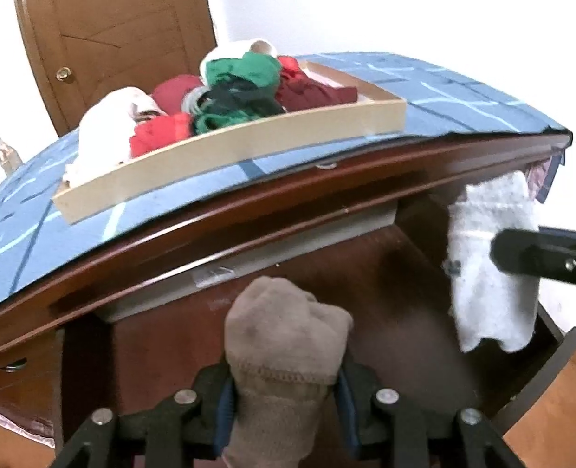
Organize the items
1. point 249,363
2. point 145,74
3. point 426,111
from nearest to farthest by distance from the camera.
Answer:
point 249,363
point 426,111
point 145,74

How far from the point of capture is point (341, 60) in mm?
555

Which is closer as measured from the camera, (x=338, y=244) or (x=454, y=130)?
(x=454, y=130)

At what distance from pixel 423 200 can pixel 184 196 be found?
0.255 m

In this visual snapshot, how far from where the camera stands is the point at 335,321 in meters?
0.102

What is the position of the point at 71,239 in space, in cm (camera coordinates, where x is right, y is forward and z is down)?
(-17.3, 18.0, -0.2)

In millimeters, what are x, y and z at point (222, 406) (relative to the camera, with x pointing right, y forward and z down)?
(-21, 75, 53)

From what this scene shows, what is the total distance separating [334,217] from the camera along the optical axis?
0.248m

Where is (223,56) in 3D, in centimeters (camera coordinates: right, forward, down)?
(-6.8, 26.4, -19.7)

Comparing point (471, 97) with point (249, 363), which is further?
point (471, 97)

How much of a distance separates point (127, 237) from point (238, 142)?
106mm

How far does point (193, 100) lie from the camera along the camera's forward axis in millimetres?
278

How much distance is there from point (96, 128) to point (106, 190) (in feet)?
0.331

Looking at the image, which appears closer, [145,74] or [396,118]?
[396,118]

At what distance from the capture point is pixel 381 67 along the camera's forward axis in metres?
0.485

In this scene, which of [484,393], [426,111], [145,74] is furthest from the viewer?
[145,74]

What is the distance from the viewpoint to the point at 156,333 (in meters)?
0.290

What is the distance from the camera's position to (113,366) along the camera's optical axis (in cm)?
25.7

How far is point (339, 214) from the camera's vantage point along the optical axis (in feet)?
0.812

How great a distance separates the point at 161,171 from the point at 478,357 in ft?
1.121

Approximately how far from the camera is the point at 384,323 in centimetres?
27.4

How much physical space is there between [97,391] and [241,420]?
0.774 ft

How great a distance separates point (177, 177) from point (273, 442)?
7.59 inches
